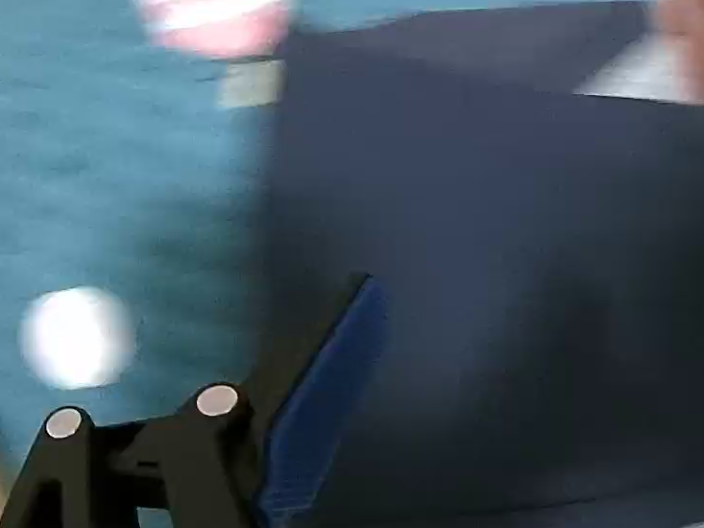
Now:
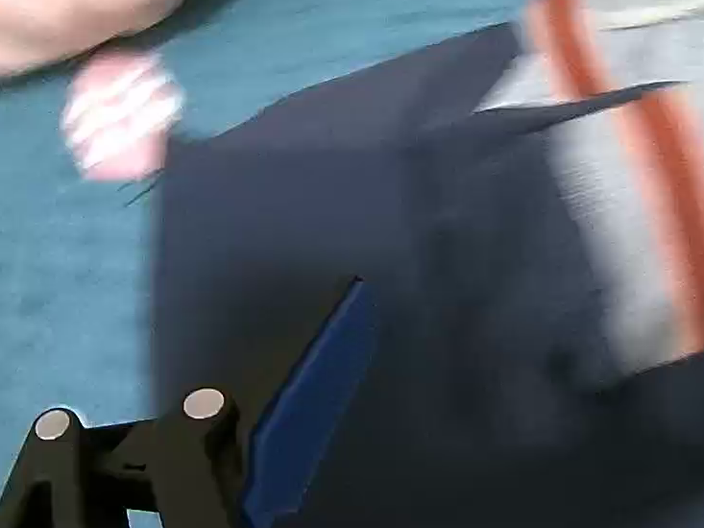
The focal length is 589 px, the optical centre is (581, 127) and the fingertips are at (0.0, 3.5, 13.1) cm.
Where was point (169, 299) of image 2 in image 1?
[282, 190]
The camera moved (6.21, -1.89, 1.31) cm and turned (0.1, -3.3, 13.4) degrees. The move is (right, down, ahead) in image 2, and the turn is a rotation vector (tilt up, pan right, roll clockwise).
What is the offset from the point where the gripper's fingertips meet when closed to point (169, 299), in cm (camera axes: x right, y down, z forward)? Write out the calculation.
In image 1: (282, 190)
Lens distortion: too large to triangulate
Depth ≈ 18.5 cm
Right of the camera ≈ -16.5 cm
Down from the camera ≈ 6.9 cm
Offset = (right, down, depth) − fingertips = (-16.5, 6.9, 18.5) − (0.0, 3.5, 13.1) = (-16.5, 3.4, 5.4) cm
Between the fingers? no
